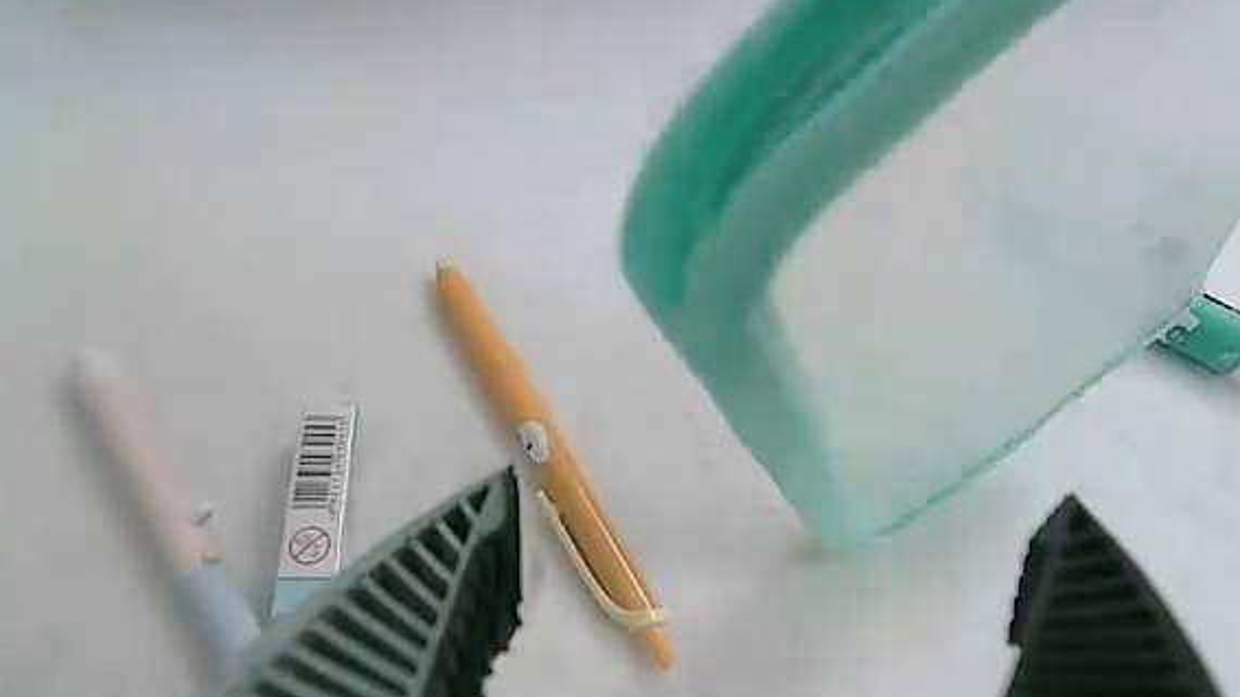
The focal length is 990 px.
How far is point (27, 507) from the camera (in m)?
0.258
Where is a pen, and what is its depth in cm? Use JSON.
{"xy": [568, 503], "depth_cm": 26.1}
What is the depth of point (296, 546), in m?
0.248
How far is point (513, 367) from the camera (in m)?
0.284
